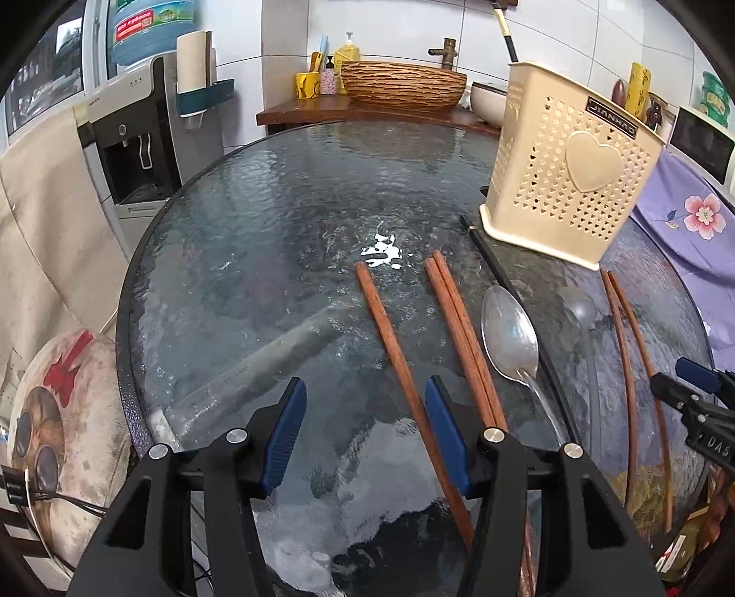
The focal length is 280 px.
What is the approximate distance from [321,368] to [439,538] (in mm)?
99

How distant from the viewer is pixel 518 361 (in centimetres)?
13.6

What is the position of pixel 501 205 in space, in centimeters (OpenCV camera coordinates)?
(11.1, -8.5, 20.3)

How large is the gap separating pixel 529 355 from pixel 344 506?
0.399 ft

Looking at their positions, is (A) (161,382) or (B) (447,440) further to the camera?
(A) (161,382)

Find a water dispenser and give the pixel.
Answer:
(133, 152)

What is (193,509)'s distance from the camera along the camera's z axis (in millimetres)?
85

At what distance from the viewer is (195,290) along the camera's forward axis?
16.7 centimetres

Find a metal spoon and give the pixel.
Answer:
(510, 340)

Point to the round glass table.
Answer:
(257, 239)

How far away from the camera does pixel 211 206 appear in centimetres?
24.3

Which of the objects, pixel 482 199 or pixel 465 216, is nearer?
pixel 465 216

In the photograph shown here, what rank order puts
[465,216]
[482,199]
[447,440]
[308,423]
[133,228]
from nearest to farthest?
[447,440]
[308,423]
[465,216]
[482,199]
[133,228]

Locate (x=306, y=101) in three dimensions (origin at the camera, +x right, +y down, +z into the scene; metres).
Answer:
(-0.199, -0.676, 0.721)

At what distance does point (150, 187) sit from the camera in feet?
1.90

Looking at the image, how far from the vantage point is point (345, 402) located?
0.416ft

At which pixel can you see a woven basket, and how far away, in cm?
(404, 85), 55.0 cm

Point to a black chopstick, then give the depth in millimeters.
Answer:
(504, 277), 185 millimeters

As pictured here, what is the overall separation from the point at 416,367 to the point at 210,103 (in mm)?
759

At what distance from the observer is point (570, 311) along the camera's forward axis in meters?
0.17

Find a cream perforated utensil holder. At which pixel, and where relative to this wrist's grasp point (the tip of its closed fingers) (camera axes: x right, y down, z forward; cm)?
(570, 170), offset (15.5, -14.0, 2.3)

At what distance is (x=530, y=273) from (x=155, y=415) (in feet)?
0.89

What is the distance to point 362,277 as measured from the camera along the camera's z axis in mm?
178
